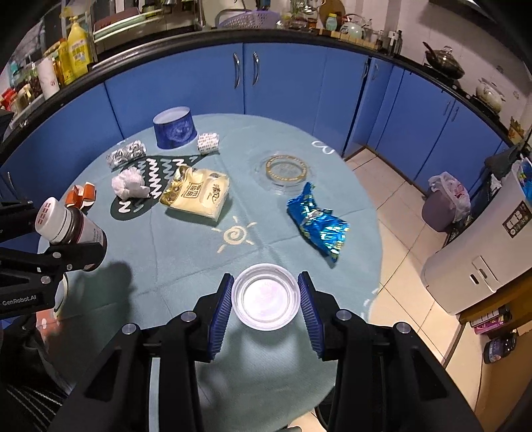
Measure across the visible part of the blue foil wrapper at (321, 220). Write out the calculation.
True size ≈ 3.8 cm
Endpoints: (305, 236), (332, 211)
Size in pixels = √((332 − 305)² + (236 − 211)²) = 37 px
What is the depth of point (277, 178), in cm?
26.6
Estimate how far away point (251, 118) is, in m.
0.387
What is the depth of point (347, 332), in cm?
6.4
